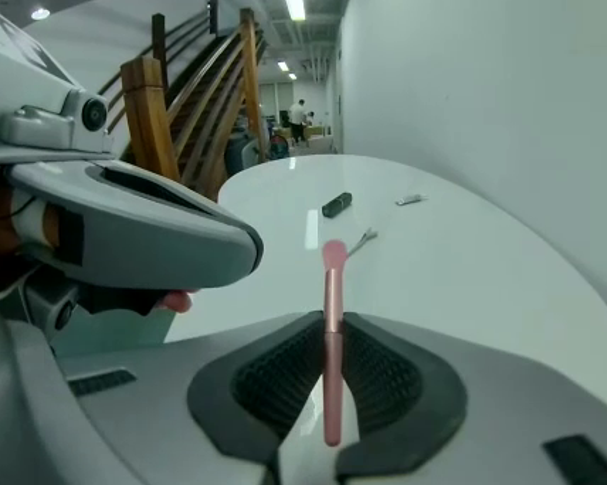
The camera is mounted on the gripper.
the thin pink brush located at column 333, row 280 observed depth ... 130 mm
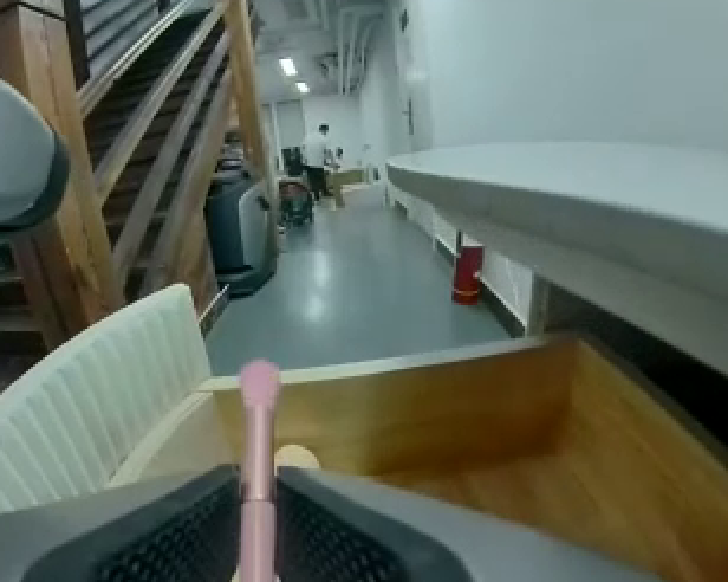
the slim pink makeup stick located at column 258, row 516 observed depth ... 95 mm
